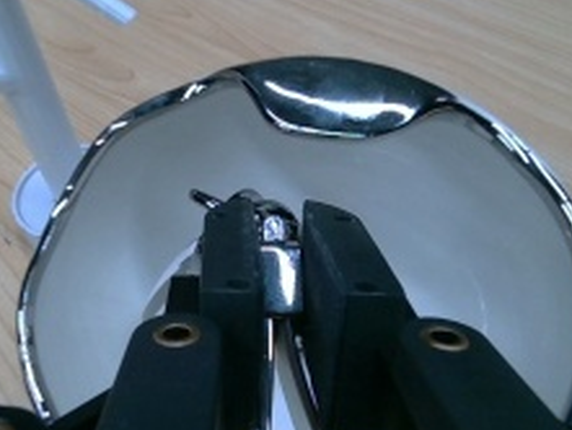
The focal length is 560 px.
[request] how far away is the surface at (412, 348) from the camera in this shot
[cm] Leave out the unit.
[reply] 7.2
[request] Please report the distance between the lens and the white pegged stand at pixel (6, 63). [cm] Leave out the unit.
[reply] 18.5
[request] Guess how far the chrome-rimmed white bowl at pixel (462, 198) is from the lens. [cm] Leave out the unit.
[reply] 14.9
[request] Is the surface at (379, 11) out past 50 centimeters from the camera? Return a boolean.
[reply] false
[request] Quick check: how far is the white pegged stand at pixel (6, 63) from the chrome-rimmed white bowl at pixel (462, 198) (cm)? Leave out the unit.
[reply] 15.3
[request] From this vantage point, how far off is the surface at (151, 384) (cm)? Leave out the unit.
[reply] 6.2
